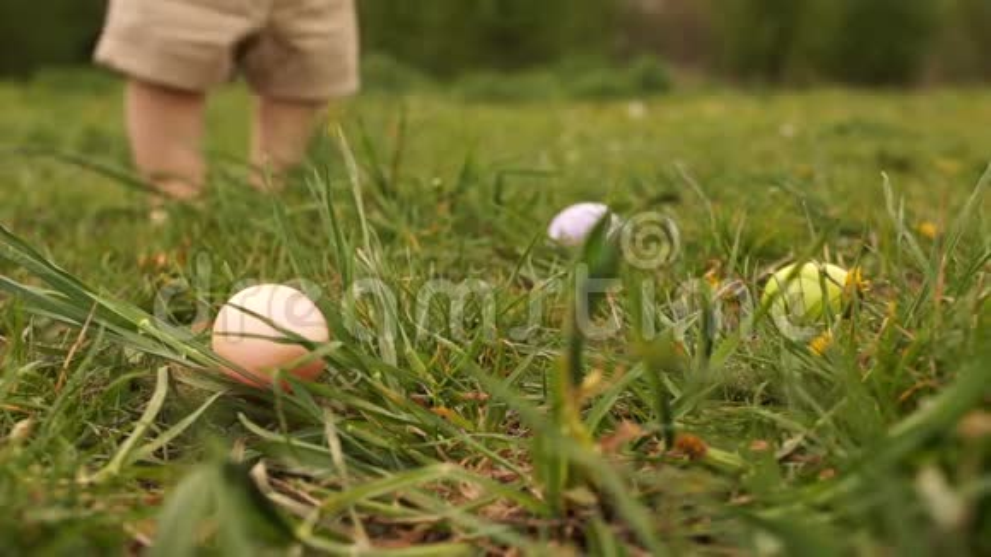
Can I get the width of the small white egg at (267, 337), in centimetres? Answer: Around 4.6 cm.
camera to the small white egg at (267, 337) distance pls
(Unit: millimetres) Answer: Around 600 mm.
